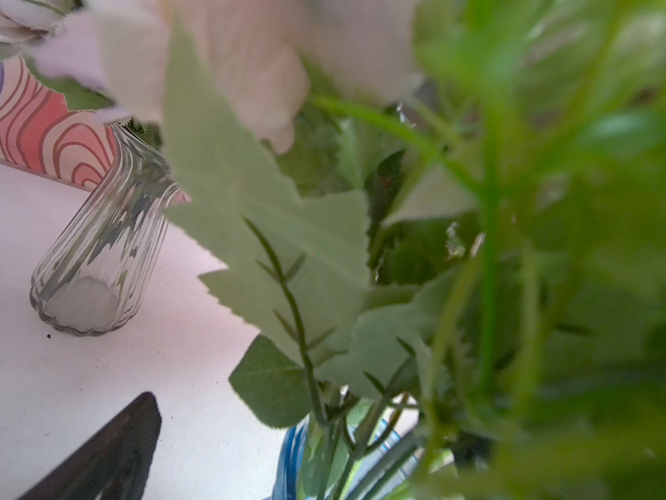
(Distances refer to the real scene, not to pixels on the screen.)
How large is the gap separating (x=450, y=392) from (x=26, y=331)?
1.205 feet

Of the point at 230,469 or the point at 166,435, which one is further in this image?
the point at 230,469

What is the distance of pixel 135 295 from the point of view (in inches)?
11.98

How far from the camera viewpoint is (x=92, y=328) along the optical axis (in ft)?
0.934

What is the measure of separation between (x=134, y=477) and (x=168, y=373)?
291 millimetres

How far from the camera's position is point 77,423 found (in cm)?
23.6

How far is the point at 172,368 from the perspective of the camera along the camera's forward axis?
0.335 meters

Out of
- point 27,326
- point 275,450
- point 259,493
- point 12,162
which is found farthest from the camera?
point 12,162

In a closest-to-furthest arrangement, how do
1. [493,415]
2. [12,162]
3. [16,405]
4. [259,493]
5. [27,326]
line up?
[493,415], [16,405], [27,326], [259,493], [12,162]

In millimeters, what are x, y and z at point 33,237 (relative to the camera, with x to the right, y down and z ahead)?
(-361, -14, 318)

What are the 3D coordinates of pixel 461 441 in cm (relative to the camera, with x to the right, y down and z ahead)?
(3.1, 4.5, 7.9)

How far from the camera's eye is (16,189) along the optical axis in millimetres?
343

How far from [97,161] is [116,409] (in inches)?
15.09

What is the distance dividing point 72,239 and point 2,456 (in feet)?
0.526

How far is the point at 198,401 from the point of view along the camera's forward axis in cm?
32.9

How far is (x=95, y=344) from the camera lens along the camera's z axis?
0.290 metres

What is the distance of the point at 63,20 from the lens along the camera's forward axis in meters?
0.123

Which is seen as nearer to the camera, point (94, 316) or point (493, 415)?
point (493, 415)

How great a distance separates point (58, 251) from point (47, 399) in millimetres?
123

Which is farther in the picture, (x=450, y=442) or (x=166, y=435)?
(x=166, y=435)

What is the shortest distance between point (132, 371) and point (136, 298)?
7.2 cm

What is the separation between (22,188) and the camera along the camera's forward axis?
351 mm

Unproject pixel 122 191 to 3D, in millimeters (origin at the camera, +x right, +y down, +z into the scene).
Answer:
(-184, -48, 238)
